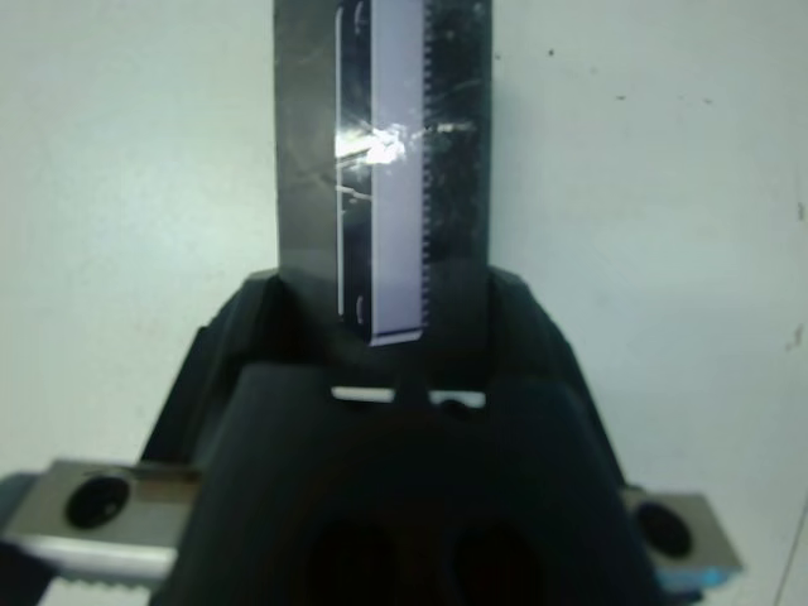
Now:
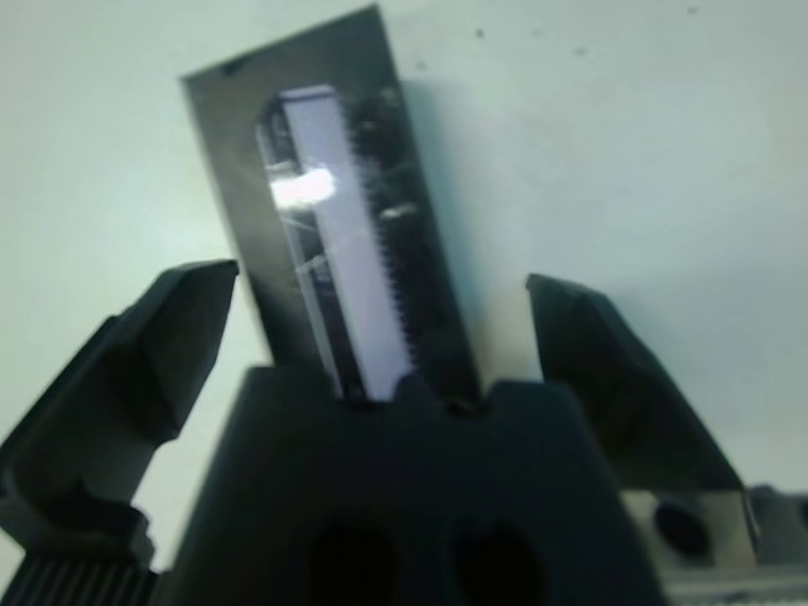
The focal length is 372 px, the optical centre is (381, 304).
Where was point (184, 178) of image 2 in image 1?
[248, 67]
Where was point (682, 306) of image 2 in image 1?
[636, 322]
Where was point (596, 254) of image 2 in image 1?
[584, 260]
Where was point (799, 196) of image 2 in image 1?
[741, 266]
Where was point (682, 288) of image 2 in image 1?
[640, 308]
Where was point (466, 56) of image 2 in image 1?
[531, 65]
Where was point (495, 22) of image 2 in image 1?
[561, 49]
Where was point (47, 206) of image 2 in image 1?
[91, 40]
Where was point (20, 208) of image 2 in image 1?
[60, 33]
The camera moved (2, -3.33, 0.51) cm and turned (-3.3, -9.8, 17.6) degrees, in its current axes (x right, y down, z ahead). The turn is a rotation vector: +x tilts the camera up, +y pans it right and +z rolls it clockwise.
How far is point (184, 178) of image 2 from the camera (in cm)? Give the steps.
In image 1: (248, 67)
Lens distortion: small
With the camera's turn undone = (248, 67) rotated by (3.3, 9.8, -17.6) degrees = (246, 93)
Disparity in y = 93 − 178 = -85 px
Pixels from centre = 93 − 304 = -211 px
Depth = (focal length × move down − pixels from centre × move ahead) / disparity = (372 × (-3.33) − (-211) × 0.51) / (-85) = (-1238.76 − (-107.61)) / (-85) = -1131.15 / (-85) = 13.3 cm
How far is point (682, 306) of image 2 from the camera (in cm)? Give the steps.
In image 1: (636, 322)
Lens distortion: small
With the camera's turn undone = (636, 322) rotated by (3.3, 9.8, -17.6) degrees = (733, 201)
Disparity in y = 201 − 306 = -105 px
Pixels from centre = 201 − 304 = -103 px
Depth = (focal length × move down − pixels from centre × move ahead) / disparity = (372 × (-3.33) − (-103) × 0.51) / (-105) = (-1238.76 − (-52.53)) / (-105) = -1186.23 / (-105) = 11.3 cm
